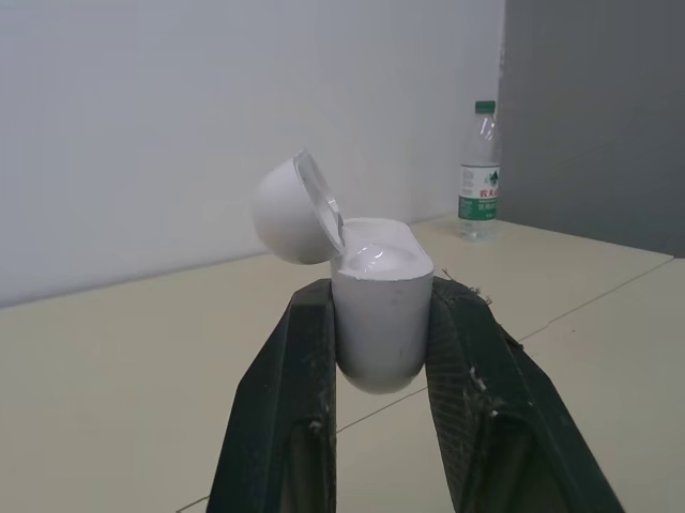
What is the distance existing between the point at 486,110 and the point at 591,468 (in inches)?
28.30

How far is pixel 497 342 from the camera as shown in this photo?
0.07 m

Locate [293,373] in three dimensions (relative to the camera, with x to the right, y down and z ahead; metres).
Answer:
(-0.008, 0.018, 0.066)

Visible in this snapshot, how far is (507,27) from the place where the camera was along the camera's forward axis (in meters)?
0.89

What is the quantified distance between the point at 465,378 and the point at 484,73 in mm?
966

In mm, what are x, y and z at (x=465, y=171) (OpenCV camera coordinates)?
(209, -148, 726)

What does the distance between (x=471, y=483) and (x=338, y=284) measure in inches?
1.60

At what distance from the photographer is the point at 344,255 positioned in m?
0.08

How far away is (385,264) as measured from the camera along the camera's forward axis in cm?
8.2

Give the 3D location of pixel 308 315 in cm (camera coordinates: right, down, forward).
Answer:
(-0.6, 1.1, 7.7)

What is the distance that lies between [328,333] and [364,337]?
10mm

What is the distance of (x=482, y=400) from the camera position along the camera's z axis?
0.205 feet

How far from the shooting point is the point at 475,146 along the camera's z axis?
2.333 ft

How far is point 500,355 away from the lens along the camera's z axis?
0.07 meters

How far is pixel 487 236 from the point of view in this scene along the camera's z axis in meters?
0.75

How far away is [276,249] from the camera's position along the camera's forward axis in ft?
0.27
